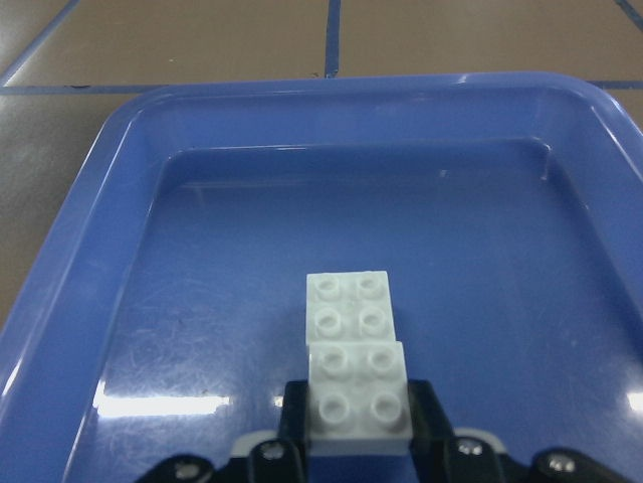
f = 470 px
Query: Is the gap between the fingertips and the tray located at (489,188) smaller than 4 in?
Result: No.
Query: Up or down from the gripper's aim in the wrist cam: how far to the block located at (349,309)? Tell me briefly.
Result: 1.2 in up relative to the gripper axis.
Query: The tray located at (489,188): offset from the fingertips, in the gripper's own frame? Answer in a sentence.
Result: You'd move 2.9 in to the right, 3.0 in up and 3.6 in forward.
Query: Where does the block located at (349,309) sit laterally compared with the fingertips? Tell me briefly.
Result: About 0.1 in to the left, I think.
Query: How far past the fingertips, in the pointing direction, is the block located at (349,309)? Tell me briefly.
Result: Looks like 0.7 in.
